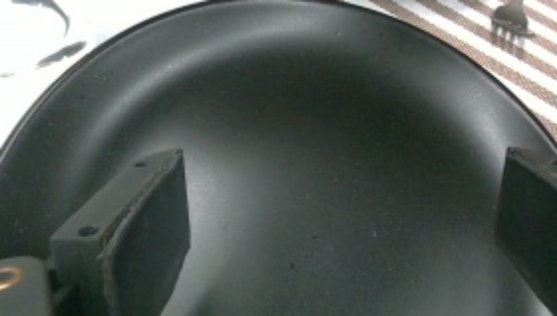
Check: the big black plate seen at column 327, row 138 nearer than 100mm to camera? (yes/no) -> No.
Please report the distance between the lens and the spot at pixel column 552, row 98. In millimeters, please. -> Approx. 242mm.
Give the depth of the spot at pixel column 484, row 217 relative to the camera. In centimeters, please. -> Approx. 17.1cm.
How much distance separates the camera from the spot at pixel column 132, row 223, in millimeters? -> Approx. 73mm.
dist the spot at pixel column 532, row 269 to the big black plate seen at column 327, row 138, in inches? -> Approx. 4.1in.
